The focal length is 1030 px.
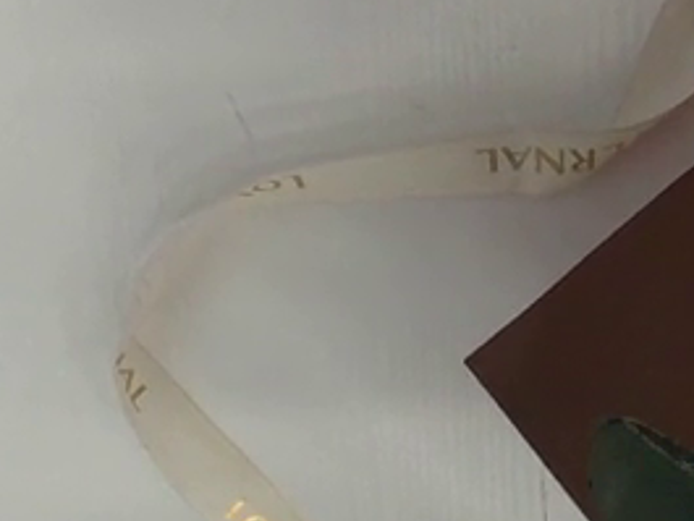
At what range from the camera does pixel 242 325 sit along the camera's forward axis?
0.349m

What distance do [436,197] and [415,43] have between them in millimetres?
48

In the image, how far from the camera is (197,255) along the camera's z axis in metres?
0.347

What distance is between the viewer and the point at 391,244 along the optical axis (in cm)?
33.4

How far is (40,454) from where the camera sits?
373mm

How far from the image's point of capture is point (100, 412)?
14.40 inches

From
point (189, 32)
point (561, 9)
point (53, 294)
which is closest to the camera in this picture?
point (561, 9)

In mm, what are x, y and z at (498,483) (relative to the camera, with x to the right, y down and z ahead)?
(50, 74, 342)

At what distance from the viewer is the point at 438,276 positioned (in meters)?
0.333

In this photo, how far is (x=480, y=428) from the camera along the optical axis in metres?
0.340

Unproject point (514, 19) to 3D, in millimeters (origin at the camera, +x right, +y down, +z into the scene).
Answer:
(50, -72, 316)

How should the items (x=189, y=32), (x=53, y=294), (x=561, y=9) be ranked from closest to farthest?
(x=561, y=9) < (x=189, y=32) < (x=53, y=294)

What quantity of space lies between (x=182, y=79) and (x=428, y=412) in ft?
0.448

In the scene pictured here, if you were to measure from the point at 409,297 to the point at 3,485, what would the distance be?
17.2cm

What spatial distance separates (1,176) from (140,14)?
0.077 m

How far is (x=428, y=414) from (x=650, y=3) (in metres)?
0.144

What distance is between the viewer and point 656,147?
314 mm

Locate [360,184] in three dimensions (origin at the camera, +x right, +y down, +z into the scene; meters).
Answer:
(0.004, -0.024, 0.329)

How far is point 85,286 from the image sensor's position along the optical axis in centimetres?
35.9

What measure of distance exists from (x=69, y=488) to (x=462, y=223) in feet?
0.574

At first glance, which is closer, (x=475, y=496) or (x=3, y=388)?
(x=475, y=496)
